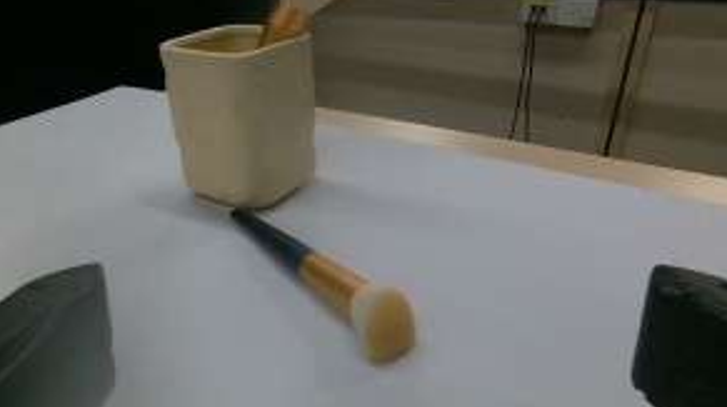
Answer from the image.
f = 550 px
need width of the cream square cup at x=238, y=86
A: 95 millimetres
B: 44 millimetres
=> A
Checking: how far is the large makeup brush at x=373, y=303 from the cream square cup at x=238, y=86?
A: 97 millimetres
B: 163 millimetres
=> B
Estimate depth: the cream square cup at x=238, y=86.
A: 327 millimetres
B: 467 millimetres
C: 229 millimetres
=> A
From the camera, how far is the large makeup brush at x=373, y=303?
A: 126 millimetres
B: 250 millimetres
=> B
